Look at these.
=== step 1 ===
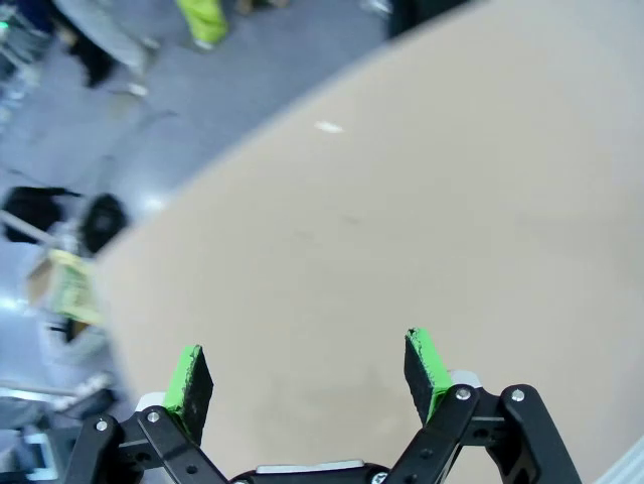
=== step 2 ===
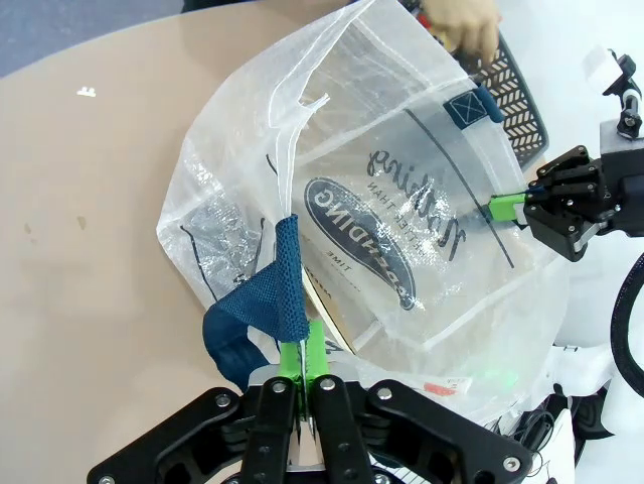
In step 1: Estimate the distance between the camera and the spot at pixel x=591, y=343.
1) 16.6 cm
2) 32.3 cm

2) 32.3 cm

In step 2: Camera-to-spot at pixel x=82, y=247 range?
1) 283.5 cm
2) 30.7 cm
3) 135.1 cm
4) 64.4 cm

2) 30.7 cm

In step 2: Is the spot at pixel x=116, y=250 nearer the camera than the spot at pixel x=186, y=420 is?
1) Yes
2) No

2) No

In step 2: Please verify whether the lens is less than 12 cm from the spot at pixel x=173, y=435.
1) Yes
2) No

1) Yes

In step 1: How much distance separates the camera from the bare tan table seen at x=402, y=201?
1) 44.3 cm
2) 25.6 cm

1) 44.3 cm

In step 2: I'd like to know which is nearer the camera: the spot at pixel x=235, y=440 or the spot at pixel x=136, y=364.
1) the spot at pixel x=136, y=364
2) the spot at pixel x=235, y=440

2) the spot at pixel x=235, y=440

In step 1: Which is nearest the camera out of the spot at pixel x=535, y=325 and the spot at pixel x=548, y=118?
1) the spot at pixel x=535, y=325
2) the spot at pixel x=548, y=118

1) the spot at pixel x=535, y=325

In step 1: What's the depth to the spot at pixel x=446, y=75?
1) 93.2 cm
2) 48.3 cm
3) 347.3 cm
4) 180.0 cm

2) 48.3 cm

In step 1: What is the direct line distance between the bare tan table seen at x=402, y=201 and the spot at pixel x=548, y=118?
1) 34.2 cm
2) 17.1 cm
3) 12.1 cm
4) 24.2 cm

4) 24.2 cm

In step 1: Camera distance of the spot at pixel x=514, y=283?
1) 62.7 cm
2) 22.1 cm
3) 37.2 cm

3) 37.2 cm

